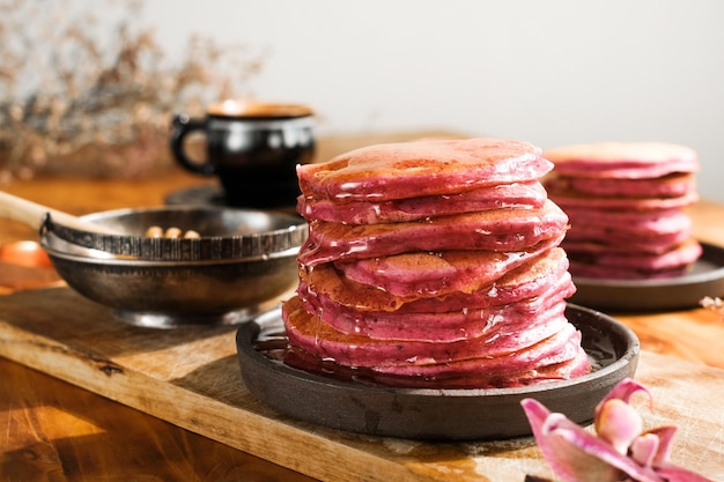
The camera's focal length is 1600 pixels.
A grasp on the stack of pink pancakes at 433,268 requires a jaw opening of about 112 mm.
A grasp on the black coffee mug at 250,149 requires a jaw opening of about 103 mm.
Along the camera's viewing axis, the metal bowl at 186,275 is 798 mm out.
